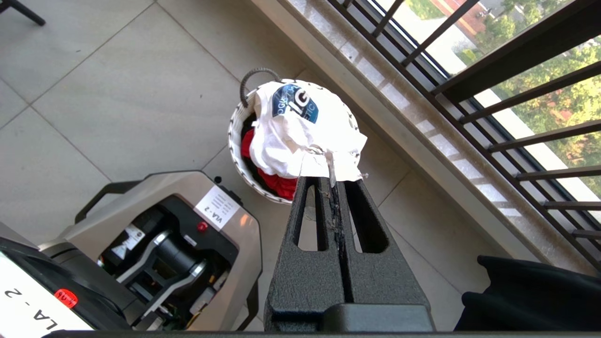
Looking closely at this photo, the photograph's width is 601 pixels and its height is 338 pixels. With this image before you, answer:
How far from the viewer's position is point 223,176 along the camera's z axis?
1.23 meters

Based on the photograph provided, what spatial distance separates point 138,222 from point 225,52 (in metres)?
0.76

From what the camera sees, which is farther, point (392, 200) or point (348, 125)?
point (392, 200)

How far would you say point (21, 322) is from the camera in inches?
9.41

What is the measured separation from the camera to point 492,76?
2.560ft

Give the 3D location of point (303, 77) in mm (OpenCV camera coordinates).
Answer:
(9, -407, 1300)

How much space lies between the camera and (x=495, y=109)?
0.84 metres

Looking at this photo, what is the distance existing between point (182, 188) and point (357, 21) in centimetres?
76.9

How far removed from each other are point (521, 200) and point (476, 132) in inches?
11.27

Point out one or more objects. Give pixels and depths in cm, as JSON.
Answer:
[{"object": "tiled floor", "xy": [118, 94], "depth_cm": 122.2}, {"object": "red garment", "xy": [276, 181], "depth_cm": 87.3}, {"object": "laundry basket", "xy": [234, 140], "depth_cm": 91.1}]

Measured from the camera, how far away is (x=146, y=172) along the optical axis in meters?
1.20

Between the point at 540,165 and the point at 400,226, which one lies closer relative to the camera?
the point at 540,165

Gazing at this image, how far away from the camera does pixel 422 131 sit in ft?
3.36

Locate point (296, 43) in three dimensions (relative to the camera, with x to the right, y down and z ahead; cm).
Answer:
(-2.0, -51.1, 120.0)

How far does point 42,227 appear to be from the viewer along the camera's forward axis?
3.789ft

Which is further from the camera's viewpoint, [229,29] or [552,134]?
[229,29]

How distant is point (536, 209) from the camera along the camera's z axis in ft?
3.30

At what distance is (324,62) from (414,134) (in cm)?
42.7
